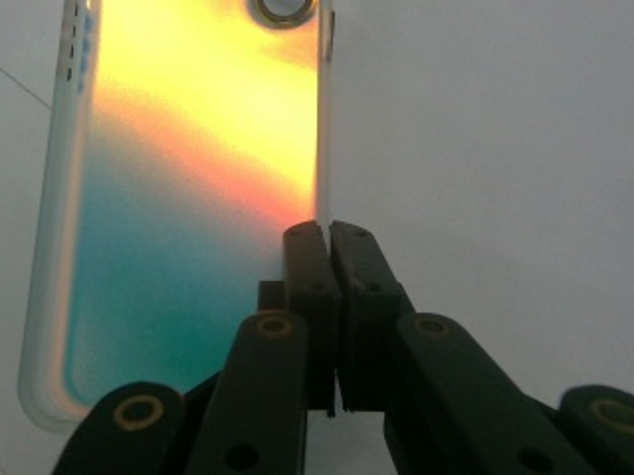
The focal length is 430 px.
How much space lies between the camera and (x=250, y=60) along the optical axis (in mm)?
130

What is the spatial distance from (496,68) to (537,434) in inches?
4.79

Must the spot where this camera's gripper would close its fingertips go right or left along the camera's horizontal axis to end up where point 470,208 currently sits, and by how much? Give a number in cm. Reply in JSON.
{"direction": "right", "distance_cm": 4.5}

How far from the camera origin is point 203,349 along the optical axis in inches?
4.21

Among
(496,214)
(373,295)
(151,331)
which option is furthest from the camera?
(496,214)

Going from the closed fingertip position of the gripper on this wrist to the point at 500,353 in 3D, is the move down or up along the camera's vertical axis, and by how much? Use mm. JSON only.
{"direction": "down", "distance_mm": 26}

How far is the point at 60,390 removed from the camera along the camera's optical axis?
0.350ft

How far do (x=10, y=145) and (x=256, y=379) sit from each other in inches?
5.42

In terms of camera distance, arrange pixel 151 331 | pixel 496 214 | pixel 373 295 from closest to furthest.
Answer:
pixel 373 295
pixel 151 331
pixel 496 214

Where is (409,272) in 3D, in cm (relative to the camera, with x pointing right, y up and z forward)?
(2.7, -1.0, 12.8)

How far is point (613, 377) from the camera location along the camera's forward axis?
0.121m

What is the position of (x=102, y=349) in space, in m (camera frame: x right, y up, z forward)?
(-0.056, -0.029, 0.108)

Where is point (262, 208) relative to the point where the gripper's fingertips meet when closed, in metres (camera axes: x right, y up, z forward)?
(-0.015, 0.014, 0.004)

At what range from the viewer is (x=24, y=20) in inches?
5.95

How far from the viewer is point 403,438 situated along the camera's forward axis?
0.233 feet

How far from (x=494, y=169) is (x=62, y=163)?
13.2cm

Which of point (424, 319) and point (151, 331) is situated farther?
point (151, 331)

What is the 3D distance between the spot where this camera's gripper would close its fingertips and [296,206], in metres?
0.016

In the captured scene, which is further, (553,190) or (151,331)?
(553,190)

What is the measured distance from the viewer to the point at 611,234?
0.129 m

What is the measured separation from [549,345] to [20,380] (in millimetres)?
150

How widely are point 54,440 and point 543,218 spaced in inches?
5.86

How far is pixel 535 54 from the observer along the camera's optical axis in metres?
0.141

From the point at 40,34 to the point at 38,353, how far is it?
0.116 metres

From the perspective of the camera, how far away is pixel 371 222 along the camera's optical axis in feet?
0.431

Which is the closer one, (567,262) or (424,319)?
(424,319)

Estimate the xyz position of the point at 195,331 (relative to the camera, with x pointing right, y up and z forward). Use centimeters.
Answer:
(-3.1, -2.4, 10.8)
